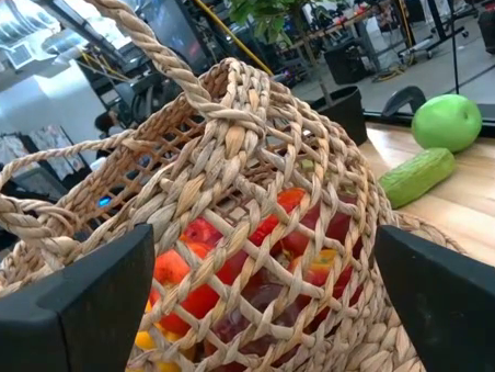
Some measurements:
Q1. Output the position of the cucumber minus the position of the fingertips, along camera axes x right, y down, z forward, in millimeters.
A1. (202, -13, 326)

